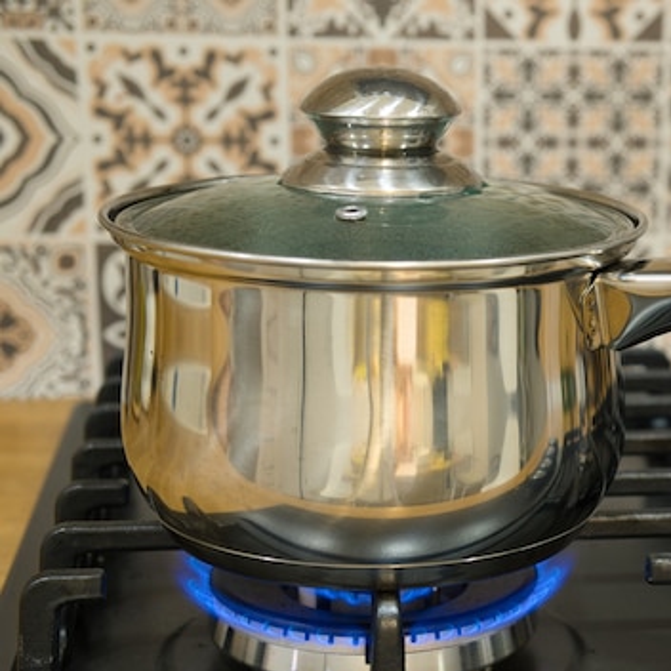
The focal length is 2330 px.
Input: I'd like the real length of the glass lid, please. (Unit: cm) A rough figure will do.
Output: 17 centimetres.
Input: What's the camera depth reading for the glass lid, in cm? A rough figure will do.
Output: 72 centimetres.
